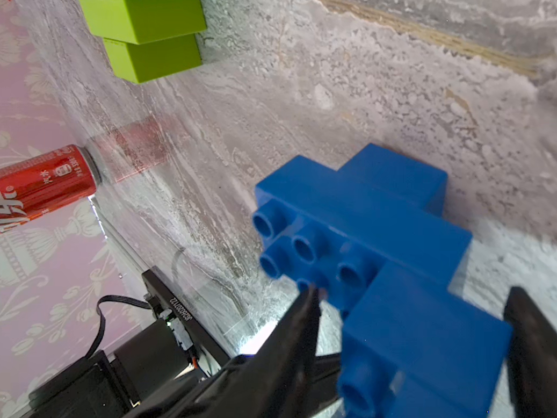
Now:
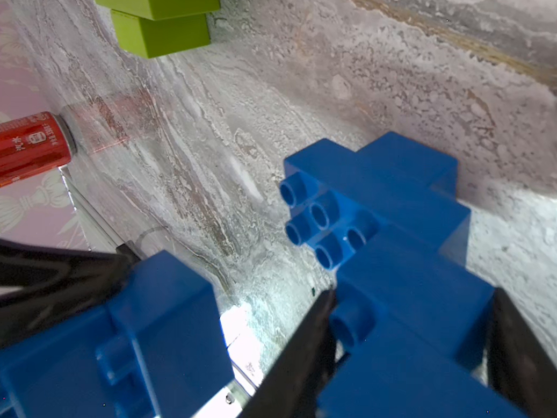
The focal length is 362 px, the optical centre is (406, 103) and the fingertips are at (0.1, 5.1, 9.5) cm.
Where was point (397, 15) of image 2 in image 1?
[368, 15]
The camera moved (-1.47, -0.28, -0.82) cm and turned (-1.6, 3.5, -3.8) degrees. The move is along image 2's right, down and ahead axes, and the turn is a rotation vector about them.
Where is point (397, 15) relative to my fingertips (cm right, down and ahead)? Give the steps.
In image 1: (368, 15)
Lens distortion: small
Corrected for the turn = (368, 15) rotated by (1.6, -3.5, 3.8) degrees = (351, 0)
Shift in x = 351 - 397 = -46 px
Pixels from centre = 351 - 406 = -55 px
Depth = (focal length * move right - pixels from centre * move ahead) / shift = (362 * (-1.47) - (-55) * (-0.82)) / (-46) = (-532.14 - 45.1) / (-46) = -577.24 / (-46) = 12.5 cm
Right of the camera ≈ -0.3 cm
Down from the camera ≈ -2.8 cm
Offset = (right, down, depth) - fingertips = (-0.3, -2.8, 12.5) - (0.1, 5.1, 9.5) = (-0.4, -7.9, 3.0) cm
Between the fingers? no
